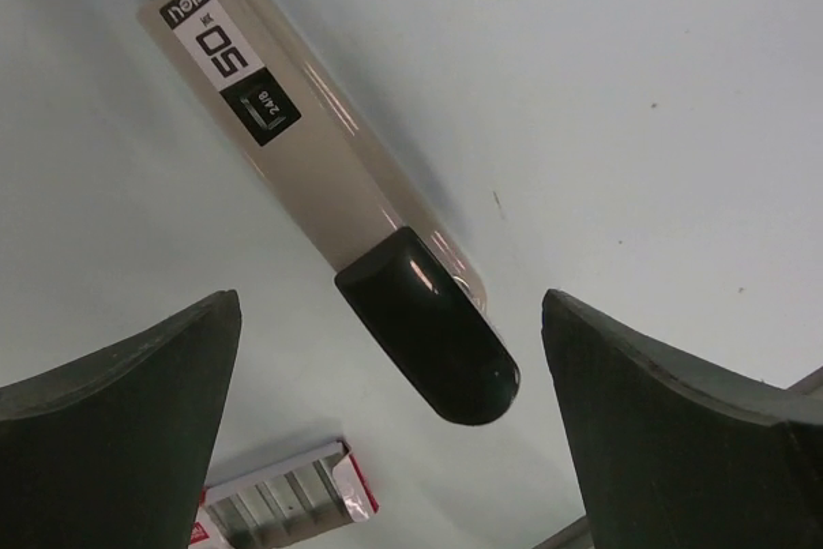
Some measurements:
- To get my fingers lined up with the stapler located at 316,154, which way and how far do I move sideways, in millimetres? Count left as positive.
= 16
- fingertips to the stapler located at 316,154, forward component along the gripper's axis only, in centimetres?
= 2.2
